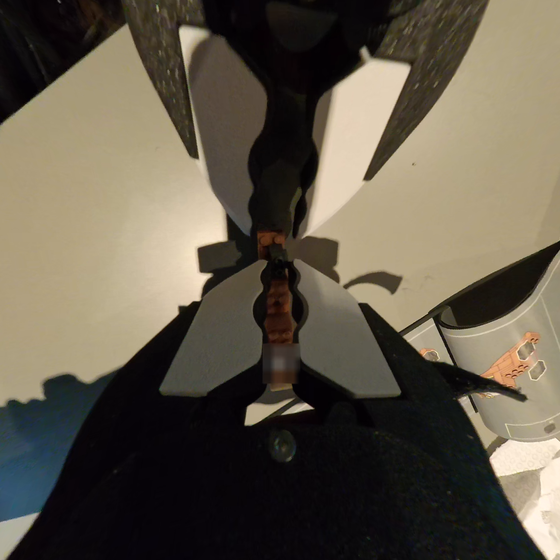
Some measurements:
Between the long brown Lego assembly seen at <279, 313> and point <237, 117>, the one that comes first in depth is point <237, 117>.
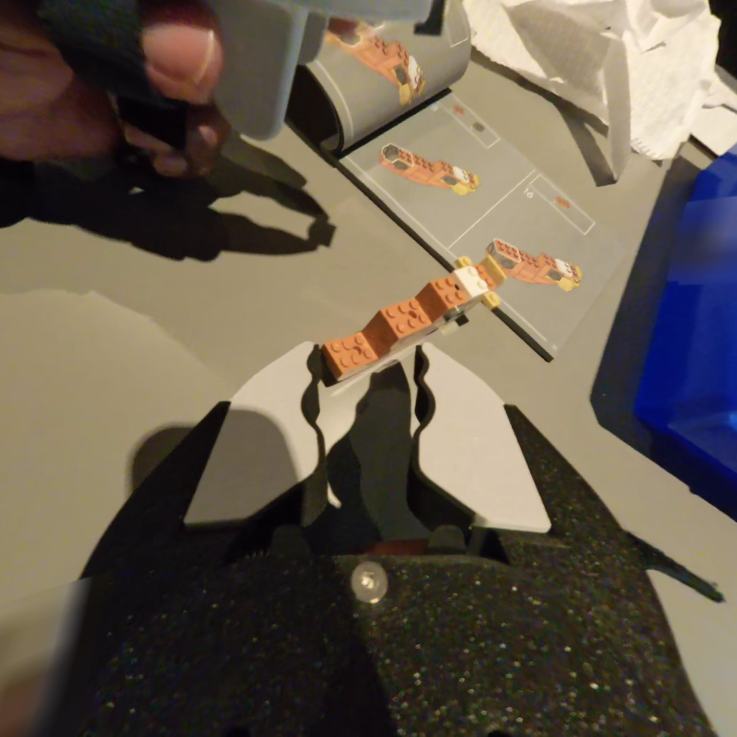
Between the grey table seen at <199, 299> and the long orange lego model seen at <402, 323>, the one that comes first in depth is the long orange lego model.
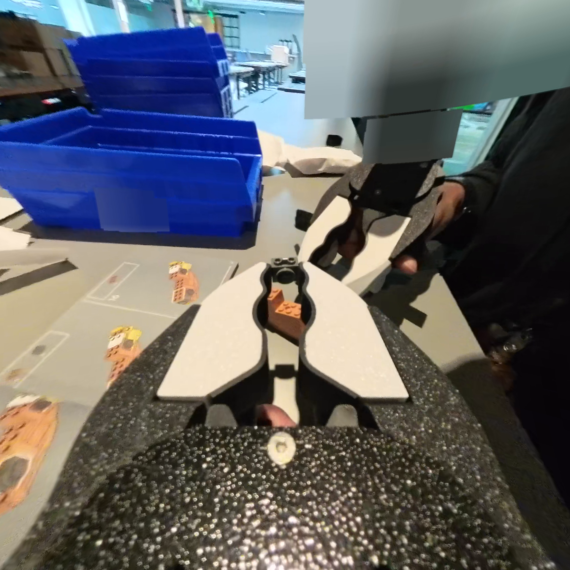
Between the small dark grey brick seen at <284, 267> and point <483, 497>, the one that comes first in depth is point <483, 497>.
